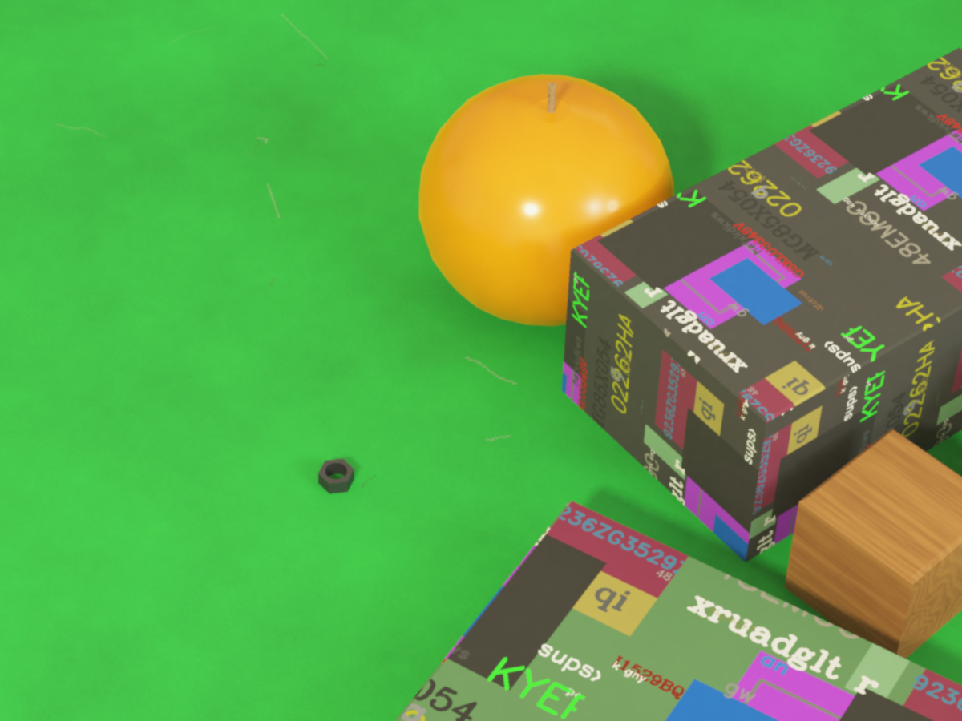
Seen from the camera, the cube at pixel (883,545) lies at a depth of 71 centimetres.
In this image, the depth of the nut at pixel (336,469) is roughly 77 centimetres.
The distance of the cube at pixel (883,545) from the spot at (680,382) is about 8 centimetres.
Seen from the camera, the box at pixel (783,311) lies at a depth of 74 centimetres.
The scene depth at the spot at (882,82) is 91 centimetres.
The straight-line distance between the nut at pixel (336,469) and the box at pixel (783,311) is 15 centimetres.
The direct distance between the spot at (86,166) and the spot at (705,268) works out to 24 centimetres.
The camera sees the spot at (86,166) at a depth of 87 centimetres.
